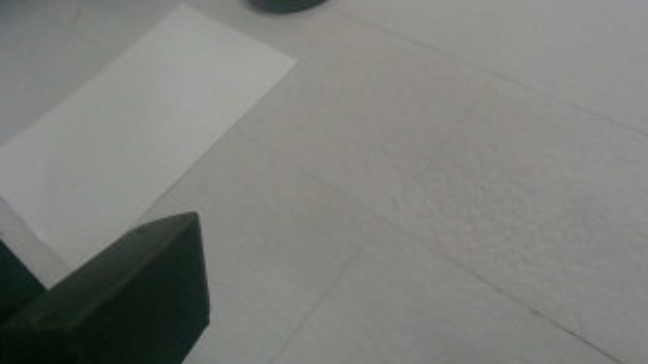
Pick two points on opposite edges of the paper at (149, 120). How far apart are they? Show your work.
True span ≈ 14.7 cm
Endpoints: (23, 220), (253, 39)
Apparent span = √((253 - 23)² + (220 - 39)²) = 293 px
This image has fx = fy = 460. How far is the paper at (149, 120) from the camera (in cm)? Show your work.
Depth = focal length · true span / apparent span = 460 · 14.7 / 293 = 23.1 cm
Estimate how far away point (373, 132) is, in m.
0.215
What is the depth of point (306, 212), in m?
0.200
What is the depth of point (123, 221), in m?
0.212
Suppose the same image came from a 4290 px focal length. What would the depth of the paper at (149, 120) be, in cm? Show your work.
Depth = focal length · true span / apparent span = 4290 · 14.7 / 293 = 215.2 cm
